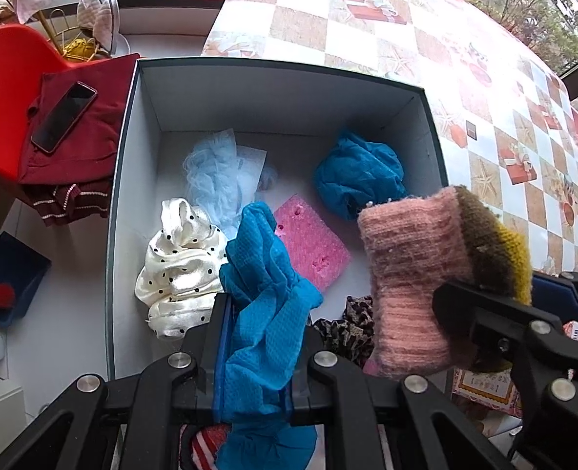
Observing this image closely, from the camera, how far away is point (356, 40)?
30.3 centimetres

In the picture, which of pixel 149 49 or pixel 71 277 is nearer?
pixel 71 277

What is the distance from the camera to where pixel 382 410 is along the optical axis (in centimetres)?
6.8

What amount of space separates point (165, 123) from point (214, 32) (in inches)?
5.41

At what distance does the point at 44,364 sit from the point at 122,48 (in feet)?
3.488

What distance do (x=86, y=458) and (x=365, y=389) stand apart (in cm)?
6.9

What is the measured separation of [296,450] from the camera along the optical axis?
0.092 m

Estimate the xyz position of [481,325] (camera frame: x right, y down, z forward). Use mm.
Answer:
(63, 29, 79)

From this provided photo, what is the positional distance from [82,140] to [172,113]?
0.383m

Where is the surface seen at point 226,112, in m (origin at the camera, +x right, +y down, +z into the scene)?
(-0.048, -0.097, 0.218)

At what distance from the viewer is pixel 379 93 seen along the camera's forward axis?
0.196m

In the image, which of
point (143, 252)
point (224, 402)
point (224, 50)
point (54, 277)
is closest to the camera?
point (224, 402)

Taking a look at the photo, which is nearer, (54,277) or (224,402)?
(224,402)

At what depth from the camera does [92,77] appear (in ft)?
1.514

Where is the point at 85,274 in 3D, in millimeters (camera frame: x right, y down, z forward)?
(-555, 115, 684)

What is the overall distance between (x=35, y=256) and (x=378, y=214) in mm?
920

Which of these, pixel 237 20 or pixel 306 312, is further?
pixel 237 20

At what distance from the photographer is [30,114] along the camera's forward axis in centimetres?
40.6

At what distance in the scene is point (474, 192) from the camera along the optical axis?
0.307 metres

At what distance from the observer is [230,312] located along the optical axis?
10.0 centimetres

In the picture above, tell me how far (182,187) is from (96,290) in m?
0.654

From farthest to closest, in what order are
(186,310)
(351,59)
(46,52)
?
(46,52)
(351,59)
(186,310)

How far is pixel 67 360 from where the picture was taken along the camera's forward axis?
63.2cm
